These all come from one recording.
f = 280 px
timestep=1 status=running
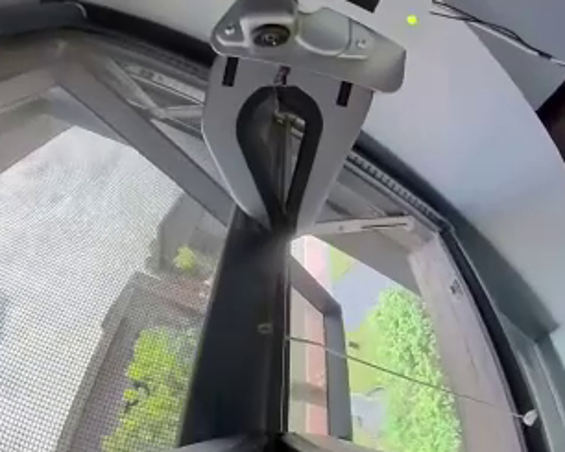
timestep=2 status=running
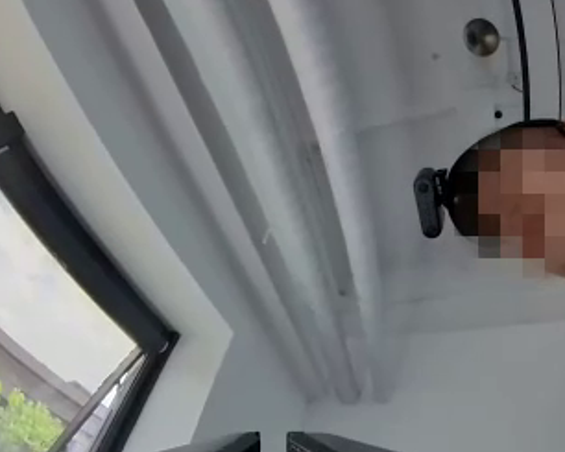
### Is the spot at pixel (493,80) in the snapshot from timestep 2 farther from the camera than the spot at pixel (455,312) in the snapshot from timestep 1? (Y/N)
Y.

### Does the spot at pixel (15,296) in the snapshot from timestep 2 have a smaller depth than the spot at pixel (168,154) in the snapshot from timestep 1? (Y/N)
N.

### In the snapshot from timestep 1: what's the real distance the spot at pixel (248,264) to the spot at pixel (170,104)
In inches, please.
15.2 inches.

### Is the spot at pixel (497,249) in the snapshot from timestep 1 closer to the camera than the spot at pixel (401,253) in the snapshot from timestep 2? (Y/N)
Y.

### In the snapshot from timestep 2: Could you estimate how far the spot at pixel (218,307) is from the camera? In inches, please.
33.5 inches.

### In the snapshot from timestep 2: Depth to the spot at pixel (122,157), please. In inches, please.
25.4 inches.

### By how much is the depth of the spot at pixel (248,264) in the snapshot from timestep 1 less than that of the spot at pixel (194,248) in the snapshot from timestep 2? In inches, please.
26.8 inches.

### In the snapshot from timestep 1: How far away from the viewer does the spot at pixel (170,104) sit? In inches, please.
16.8 inches.

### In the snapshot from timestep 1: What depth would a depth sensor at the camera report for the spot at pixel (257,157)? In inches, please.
6.6 inches.

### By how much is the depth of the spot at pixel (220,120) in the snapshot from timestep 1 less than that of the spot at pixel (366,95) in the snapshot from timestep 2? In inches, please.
63.7 inches.

